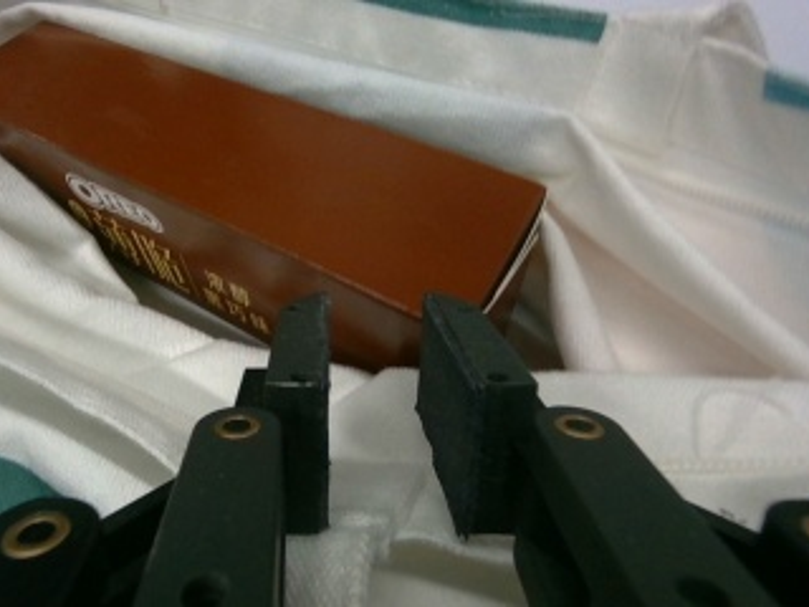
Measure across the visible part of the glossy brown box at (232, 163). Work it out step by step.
Real size ≈ 6.1 cm
Endpoints: (190, 296), (257, 89)
Apparent size = √((257 - 190)² + (296 - 89)²) = 218 px
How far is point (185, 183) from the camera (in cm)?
13.4
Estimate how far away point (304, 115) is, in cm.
14.4
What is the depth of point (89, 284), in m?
0.161
